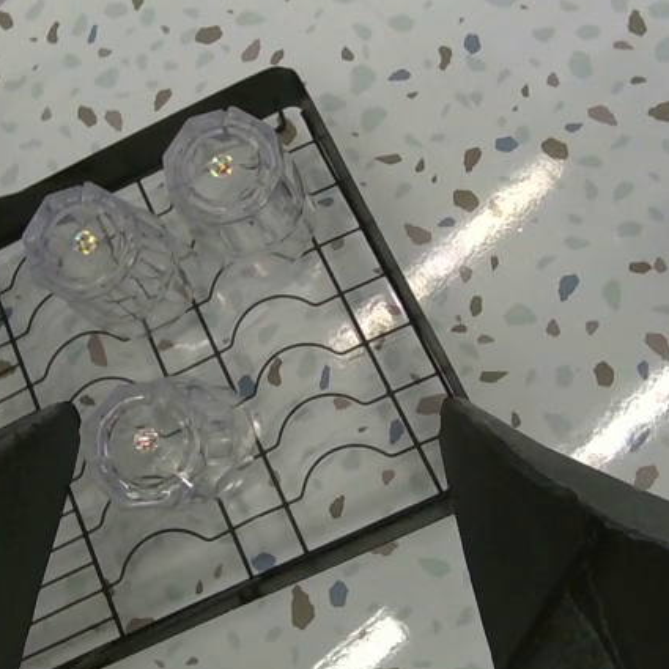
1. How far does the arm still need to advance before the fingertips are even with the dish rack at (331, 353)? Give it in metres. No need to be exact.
Close to 0.17 metres.
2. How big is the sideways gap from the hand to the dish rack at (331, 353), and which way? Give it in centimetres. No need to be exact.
That's 3 centimetres right.
